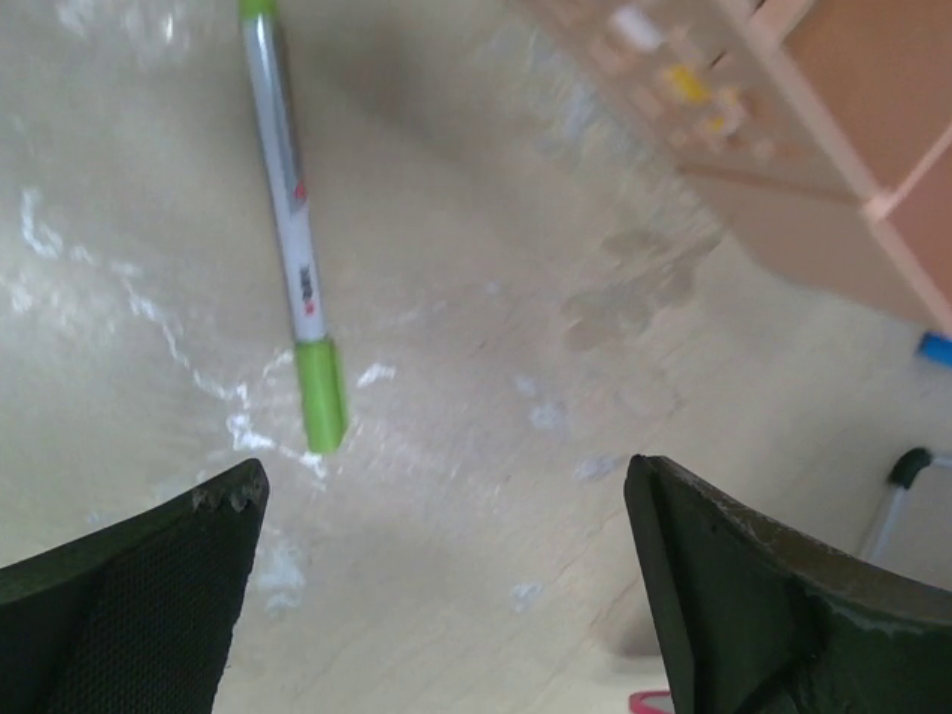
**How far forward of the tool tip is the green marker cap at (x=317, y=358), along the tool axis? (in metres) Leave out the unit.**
0.062

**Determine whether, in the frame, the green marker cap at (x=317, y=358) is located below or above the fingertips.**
Above

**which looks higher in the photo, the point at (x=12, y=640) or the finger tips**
The finger tips

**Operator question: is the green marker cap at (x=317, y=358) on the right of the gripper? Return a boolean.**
False

